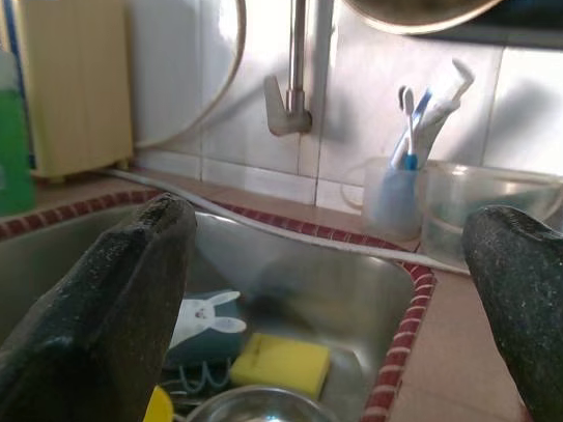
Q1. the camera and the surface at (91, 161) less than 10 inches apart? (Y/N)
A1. N

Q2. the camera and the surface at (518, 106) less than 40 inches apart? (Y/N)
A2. Y

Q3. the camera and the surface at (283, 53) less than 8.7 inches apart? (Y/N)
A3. N

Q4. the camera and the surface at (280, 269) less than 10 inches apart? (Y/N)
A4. N

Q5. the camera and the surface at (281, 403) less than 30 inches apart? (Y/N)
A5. Y

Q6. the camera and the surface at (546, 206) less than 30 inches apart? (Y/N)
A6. Y

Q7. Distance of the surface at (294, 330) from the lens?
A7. about 20.1 inches

